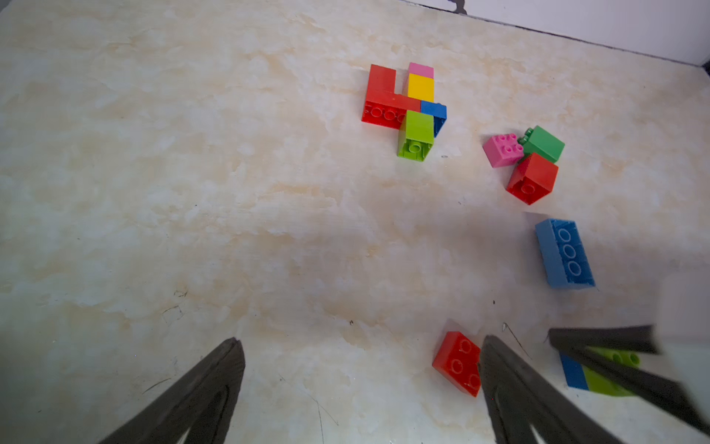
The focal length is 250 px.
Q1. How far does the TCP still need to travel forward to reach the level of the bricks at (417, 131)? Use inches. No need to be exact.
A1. 8

